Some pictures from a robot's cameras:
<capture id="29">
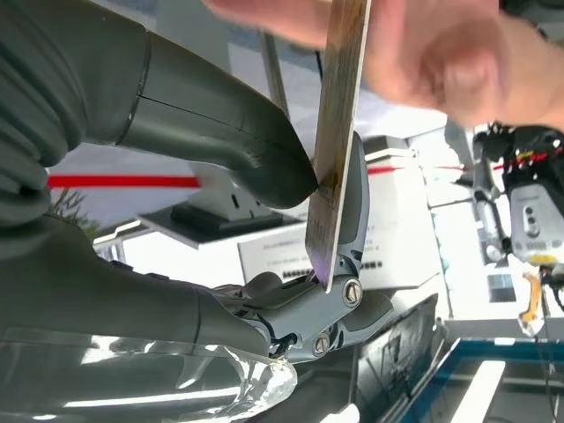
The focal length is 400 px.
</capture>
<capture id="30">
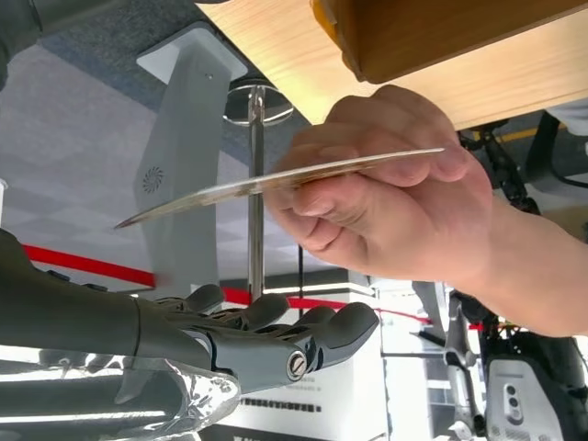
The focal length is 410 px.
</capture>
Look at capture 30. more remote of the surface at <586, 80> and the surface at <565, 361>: surface at <565, 361>
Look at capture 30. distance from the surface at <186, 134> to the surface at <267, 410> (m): 4.27
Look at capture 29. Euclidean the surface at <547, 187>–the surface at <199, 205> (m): 1.33
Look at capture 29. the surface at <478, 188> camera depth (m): 1.82
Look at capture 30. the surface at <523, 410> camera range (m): 1.47
